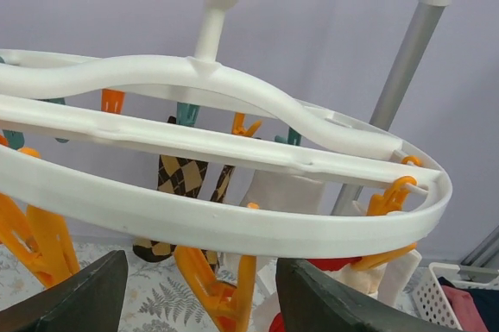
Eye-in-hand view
How much distance separates the camera from the orange clothespin near 31,232? Answer in cm. Digits only.
16.0
How far do the fingertips need to slide left or right to match up with the orange clothespin near 31,232? Answer in cm. Digits only. Use signs: + is right.
-7.2
